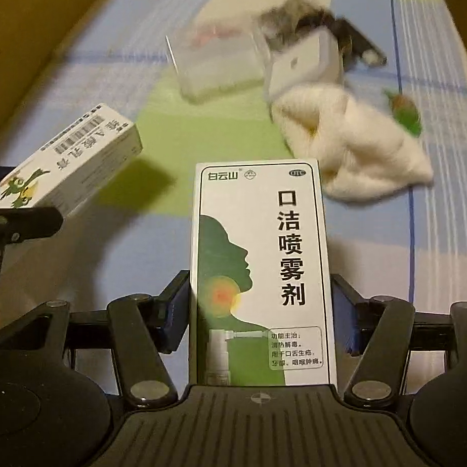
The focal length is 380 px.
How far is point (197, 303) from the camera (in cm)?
12.6
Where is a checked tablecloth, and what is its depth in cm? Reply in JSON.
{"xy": [438, 236], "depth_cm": 24.0}
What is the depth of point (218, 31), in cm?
38.3
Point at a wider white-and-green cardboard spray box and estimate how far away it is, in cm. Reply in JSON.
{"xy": [261, 266], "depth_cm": 13.2}
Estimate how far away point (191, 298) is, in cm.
12.7
